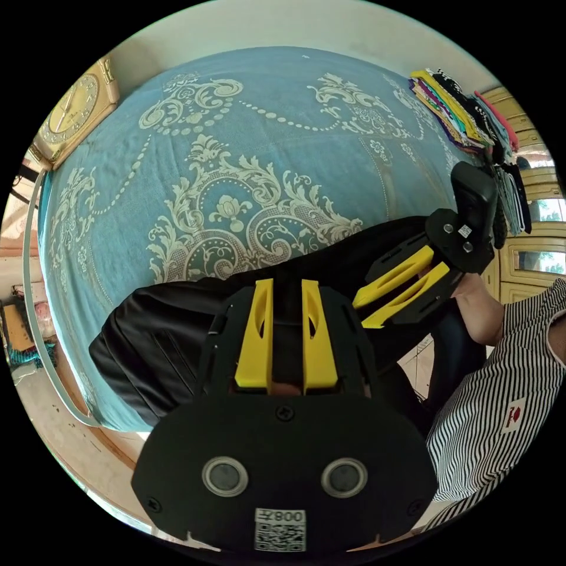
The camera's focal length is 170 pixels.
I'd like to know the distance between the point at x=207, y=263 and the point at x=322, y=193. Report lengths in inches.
About 10.6 inches.

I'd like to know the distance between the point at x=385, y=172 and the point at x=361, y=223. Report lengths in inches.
About 7.5 inches.

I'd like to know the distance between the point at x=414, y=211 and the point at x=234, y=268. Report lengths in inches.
About 19.1 inches.

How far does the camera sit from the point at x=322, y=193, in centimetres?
About 30.8 centimetres from the camera.

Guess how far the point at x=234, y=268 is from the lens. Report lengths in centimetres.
It's 29.5 centimetres away.

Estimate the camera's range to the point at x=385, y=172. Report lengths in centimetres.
Its depth is about 32.6 centimetres.

